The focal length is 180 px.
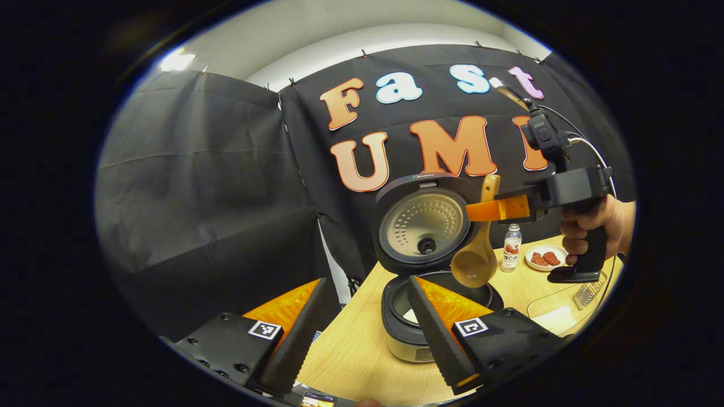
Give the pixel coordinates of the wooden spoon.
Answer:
(478, 249)

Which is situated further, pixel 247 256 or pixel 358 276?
pixel 358 276

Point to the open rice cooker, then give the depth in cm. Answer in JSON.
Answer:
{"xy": [397, 320], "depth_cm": 25.1}

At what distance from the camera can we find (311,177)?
1.02 metres

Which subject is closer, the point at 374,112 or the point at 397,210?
the point at 397,210

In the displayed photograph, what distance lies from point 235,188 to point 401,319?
30.77 inches

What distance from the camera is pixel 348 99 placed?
81.7cm

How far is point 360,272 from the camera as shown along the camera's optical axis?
112.4cm

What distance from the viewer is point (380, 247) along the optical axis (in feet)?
1.21

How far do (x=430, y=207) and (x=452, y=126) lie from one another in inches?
21.92

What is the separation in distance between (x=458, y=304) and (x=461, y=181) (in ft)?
0.84

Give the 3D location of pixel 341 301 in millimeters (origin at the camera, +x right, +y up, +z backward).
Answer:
(-160, -834, -1202)

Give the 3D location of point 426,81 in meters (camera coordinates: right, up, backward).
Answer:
(0.302, 0.668, -0.630)

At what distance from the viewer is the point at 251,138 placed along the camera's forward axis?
29.07 inches

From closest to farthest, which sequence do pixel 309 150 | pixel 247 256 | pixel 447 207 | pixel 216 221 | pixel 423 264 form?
pixel 447 207 < pixel 423 264 < pixel 216 221 < pixel 247 256 < pixel 309 150

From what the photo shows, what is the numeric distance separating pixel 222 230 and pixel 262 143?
0.54 metres

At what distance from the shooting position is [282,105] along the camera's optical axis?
0.97 m

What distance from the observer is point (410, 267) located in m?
0.39

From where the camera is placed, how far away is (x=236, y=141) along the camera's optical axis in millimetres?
652
